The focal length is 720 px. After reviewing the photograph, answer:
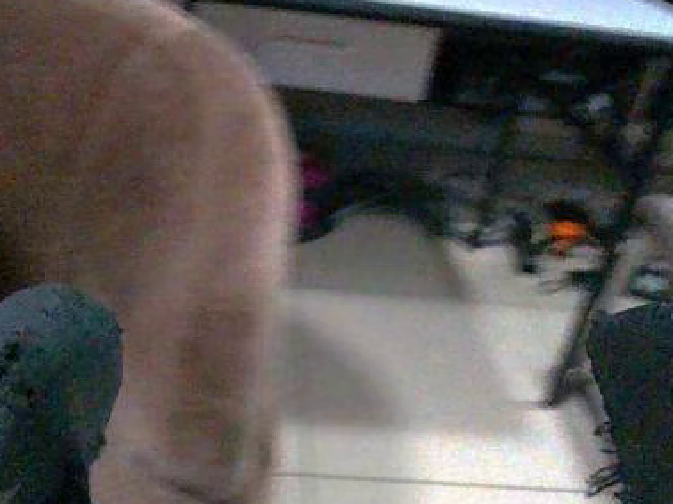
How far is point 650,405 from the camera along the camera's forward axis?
0.290 feet

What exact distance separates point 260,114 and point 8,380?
62.8 cm

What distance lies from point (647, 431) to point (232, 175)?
554 millimetres

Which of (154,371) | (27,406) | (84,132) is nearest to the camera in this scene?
(27,406)

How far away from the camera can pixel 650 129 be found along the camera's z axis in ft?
3.54

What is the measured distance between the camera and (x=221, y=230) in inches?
23.26

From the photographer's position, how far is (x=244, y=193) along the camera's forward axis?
24.11 inches

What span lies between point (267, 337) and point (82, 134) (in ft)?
1.04

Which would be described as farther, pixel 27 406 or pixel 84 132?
pixel 84 132

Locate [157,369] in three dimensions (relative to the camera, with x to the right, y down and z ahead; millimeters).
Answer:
(-146, 96, 582)

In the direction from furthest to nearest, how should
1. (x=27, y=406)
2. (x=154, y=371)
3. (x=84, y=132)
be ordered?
(x=84, y=132)
(x=154, y=371)
(x=27, y=406)

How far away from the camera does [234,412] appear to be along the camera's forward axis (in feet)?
1.89

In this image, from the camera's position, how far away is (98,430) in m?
0.09

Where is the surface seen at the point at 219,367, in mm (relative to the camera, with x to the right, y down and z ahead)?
(-93, 92, 568)

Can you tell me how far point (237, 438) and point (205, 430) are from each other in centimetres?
2.8

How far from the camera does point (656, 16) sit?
1.08 metres

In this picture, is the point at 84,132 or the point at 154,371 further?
the point at 84,132

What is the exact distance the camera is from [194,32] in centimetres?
75.6

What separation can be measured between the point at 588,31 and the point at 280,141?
509 millimetres

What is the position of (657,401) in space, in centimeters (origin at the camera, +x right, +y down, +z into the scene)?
(3.8, 1.8, 8.7)

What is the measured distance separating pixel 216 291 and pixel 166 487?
0.19 meters

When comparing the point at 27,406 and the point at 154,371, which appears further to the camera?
the point at 154,371

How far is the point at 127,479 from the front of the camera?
63.1 centimetres
